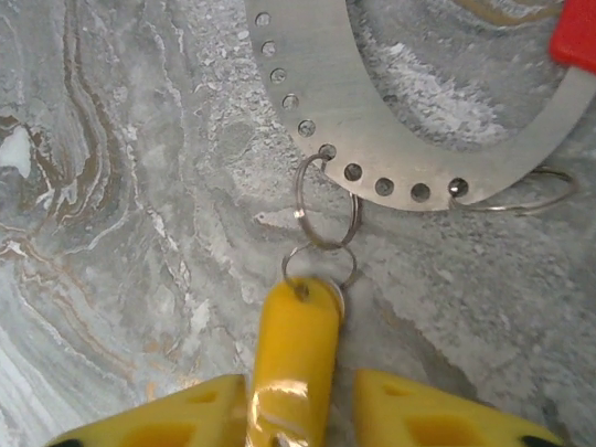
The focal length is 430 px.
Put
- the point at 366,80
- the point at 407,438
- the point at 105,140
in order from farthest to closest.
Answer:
the point at 105,140 > the point at 366,80 > the point at 407,438

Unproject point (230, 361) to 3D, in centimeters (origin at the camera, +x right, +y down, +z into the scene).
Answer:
(-1.9, 3.8, 11.7)

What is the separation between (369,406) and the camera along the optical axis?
0.253 feet

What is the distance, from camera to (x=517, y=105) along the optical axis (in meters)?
0.097

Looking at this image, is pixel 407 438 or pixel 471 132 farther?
pixel 471 132

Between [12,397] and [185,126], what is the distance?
0.113m

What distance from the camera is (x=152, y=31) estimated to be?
0.144 m

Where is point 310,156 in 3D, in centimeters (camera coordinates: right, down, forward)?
(0.3, -1.8, 11.3)

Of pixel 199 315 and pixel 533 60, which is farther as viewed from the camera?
pixel 199 315

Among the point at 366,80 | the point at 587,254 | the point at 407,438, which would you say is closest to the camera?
the point at 407,438

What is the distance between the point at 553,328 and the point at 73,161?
0.152m

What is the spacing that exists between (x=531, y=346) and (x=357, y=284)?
40 mm

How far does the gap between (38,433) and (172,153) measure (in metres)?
0.104

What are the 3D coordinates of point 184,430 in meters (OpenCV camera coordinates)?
(-0.019, 0.035, 0.071)

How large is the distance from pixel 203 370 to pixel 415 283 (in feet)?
0.208

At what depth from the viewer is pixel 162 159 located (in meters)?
0.135

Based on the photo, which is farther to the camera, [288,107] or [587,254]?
[288,107]

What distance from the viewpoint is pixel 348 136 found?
0.112 metres

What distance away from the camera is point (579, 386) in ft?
0.283

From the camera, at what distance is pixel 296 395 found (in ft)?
0.322

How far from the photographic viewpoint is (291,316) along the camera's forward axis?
10.4 centimetres

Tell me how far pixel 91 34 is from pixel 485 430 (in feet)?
0.557

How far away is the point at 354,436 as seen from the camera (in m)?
0.102
